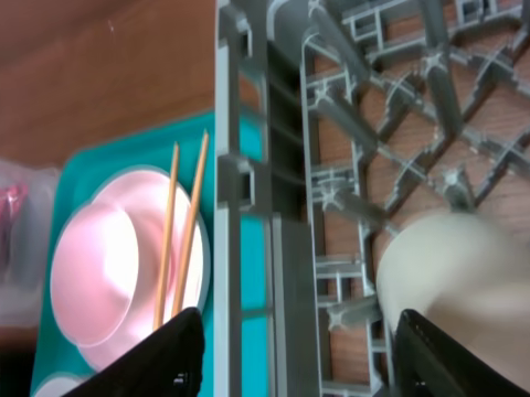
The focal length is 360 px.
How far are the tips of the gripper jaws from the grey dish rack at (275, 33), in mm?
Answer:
about 214 mm
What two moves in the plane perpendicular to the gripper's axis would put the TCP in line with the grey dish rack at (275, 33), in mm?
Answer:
left 17 mm, up 71 mm
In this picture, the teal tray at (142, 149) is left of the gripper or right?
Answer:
left
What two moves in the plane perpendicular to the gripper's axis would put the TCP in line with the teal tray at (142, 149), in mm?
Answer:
left 163 mm, down 38 mm
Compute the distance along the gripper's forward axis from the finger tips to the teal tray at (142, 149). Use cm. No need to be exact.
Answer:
about 28 cm
